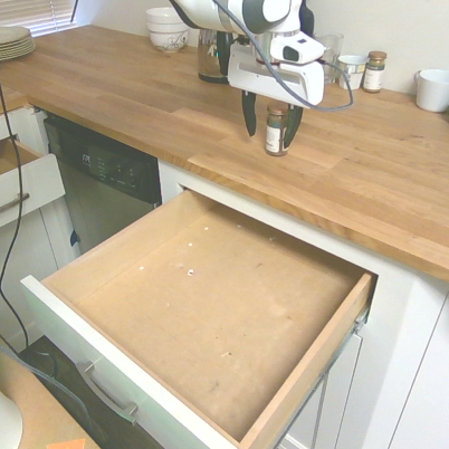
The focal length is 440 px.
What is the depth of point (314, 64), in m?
0.738
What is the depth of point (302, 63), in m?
0.720
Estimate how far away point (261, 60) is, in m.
0.781
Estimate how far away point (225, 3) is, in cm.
64.8
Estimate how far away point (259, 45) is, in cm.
74.8
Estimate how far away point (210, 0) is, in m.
0.663
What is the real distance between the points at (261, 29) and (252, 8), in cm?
4.0
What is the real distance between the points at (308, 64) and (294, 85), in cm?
4.6
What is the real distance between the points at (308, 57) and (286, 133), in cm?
15.9
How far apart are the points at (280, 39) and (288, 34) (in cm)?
1.7
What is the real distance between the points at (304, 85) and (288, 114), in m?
0.073
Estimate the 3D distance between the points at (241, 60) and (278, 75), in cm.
8.8
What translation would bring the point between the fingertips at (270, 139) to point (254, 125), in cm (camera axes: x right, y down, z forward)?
-3.3, -2.8, 1.0
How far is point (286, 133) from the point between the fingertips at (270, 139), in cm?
5.5
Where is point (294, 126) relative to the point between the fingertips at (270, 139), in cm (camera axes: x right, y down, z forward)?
3.7, -1.8, -5.7
